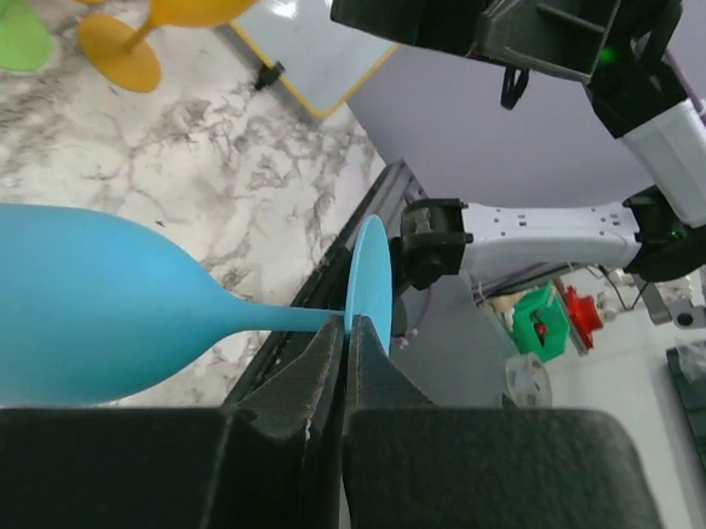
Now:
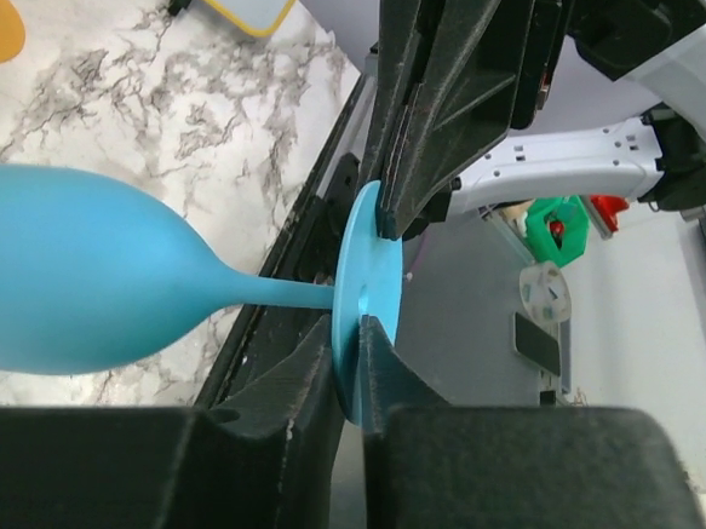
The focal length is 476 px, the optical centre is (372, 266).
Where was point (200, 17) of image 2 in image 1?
[275, 95]
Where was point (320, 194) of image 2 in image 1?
[348, 247]
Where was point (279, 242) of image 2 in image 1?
[312, 278]
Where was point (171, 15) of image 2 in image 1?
[256, 89]
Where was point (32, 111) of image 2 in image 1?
[155, 129]
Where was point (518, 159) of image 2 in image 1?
[521, 224]
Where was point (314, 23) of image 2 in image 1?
[354, 120]
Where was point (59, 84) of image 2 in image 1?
[176, 116]
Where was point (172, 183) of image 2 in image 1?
[241, 206]
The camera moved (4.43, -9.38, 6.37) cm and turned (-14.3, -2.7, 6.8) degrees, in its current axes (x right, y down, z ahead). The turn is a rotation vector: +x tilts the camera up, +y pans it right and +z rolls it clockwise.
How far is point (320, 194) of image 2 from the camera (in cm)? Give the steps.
Same point in image 1: (348, 247)
Lens distortion: small
Without the rotation = (348, 247) rotated by (14.3, 2.7, -6.8) degrees = (361, 126)
Shift in y = 126 - 194 = -68 px
Pixels from centre = 126 - 266 = -140 px
Depth = (focal length × move down - pixels from centre × move ahead) / shift = (476 × (-9.38) - (-140) × 6.37) / (-68) = (-4464.88 - (-891.8)) / (-68) = -3573.08 / (-68) = 52.5 cm
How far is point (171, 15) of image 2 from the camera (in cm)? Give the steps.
Same point in image 1: (256, 89)
Lens distortion: small
Without the rotation = (256, 89) rotated by (14.3, 2.7, -6.8) degrees = (236, -43)
Shift in x = 236 - 171 = 65 px
Pixels from centre = 236 - 372 = -136 px
Depth = (focal length × move right - pixels from centre × move ahead) / shift = (476 × 4.43 - (-136) × 6.37) / 65 = (2108.68 - (-866.32)) / 65 = 2975 / 65 = 45.8 cm
